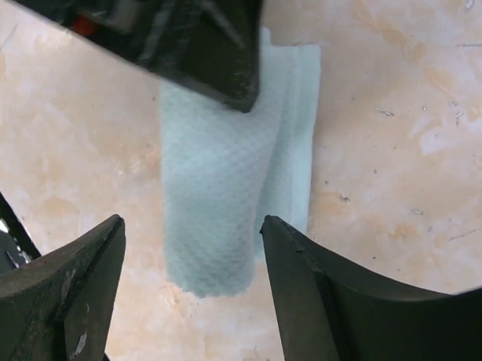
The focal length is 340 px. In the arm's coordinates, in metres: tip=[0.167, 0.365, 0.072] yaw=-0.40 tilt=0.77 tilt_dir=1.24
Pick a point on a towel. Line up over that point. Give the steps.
Towel: at (235, 154)
Spot straight below the gripper: (199, 211)
Error right in the picture ~ 0.018 m
Error up in the picture ~ 0.028 m
Picture right, in the arm's axes = (cos(yaw), sin(yaw)) = (cos(-0.40), sin(-0.40)) = (0.921, -0.389)
Picture up, in the arm's axes = (-sin(yaw), cos(yaw)) = (0.389, 0.921)
Move = error right * picture right + error up * picture up = 0.018 * (0.921, -0.389) + 0.028 * (0.389, 0.921) = (0.027, 0.019) m
Goal = tip + move = (0.167, 0.365) + (0.027, 0.019) = (0.194, 0.384) m
Distance to move = sqrt(0.027**2 + 0.019**2) = 0.033 m
Lined up before moving (within 0.02 m)? 0.033 >= 0.02, so no
